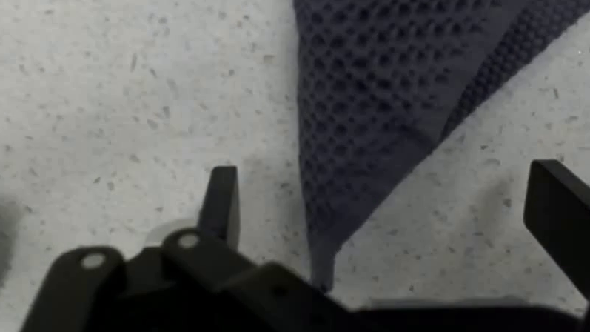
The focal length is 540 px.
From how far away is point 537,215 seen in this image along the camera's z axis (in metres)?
0.159

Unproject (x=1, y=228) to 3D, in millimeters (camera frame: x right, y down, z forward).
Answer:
(-106, 22, 195)

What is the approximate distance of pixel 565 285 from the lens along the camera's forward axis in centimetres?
19.9

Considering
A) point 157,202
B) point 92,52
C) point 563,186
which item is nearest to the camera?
point 563,186

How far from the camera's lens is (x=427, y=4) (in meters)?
0.141

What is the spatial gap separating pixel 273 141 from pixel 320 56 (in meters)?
0.038

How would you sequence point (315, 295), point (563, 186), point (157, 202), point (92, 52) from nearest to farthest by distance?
point (315, 295), point (563, 186), point (92, 52), point (157, 202)

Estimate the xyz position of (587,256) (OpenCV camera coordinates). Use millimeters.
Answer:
(69, 21, 133)

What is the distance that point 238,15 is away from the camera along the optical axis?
0.523 feet

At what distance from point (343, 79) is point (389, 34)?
0.017m

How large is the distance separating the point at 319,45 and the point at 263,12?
23 mm

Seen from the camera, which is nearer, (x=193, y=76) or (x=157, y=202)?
(x=193, y=76)

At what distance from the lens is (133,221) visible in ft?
0.630

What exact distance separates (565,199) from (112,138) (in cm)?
13.6

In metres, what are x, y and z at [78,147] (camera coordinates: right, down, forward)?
(-0.073, -0.006, 0.180)

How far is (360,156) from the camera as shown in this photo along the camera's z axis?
157mm

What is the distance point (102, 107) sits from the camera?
0.568 ft

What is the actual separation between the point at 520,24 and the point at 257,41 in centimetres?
7.6

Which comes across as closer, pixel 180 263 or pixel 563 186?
pixel 180 263

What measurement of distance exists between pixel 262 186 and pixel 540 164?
0.086m

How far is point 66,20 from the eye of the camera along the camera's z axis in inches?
6.34

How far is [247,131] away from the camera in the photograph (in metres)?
0.176
